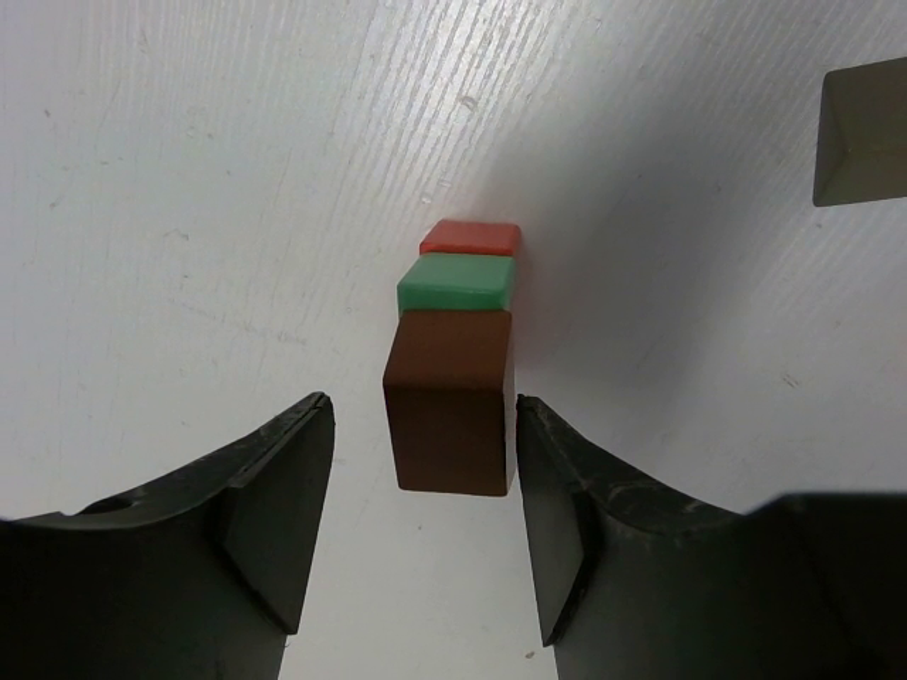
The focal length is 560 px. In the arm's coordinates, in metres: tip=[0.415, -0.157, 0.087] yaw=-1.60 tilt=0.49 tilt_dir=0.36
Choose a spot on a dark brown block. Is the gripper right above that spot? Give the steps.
Dark brown block: at (448, 374)
Going straight down, the gripper lands at: (422, 407)
Error right in the picture: about 0.009 m
Error up in the picture: about 0.015 m
Picture right, in the arm's axes = (cos(yaw), sin(yaw)) = (cos(-1.60), sin(-1.60)) = (-0.029, -1.000)
Picture up, in the arm's axes = (-sin(yaw), cos(yaw)) = (1.000, -0.029)
Move = error right * picture right + error up * picture up = 0.009 * (-0.029, -1.000) + 0.015 * (1.000, -0.029) = (0.015, -0.009) m
New position = tip + move = (0.415, -0.157) + (0.015, -0.009) = (0.430, -0.166) m
Distance to move = sqrt(0.015^2 + (-0.009)^2) = 0.017 m
Lined up (within 0.02 m)? 0.017 < 0.02, so yes
